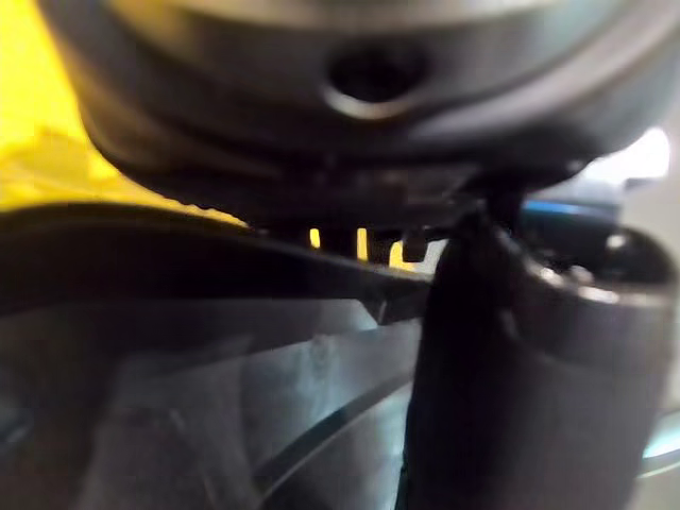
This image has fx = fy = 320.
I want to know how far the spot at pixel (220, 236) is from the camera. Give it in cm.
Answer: about 6.2 cm
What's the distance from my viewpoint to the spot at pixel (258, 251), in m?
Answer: about 0.067 m
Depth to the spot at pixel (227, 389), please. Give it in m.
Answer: about 0.082 m
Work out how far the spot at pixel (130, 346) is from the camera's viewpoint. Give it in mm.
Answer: about 65 mm
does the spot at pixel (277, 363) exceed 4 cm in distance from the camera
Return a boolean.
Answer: true
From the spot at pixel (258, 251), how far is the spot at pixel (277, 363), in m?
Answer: about 0.039 m
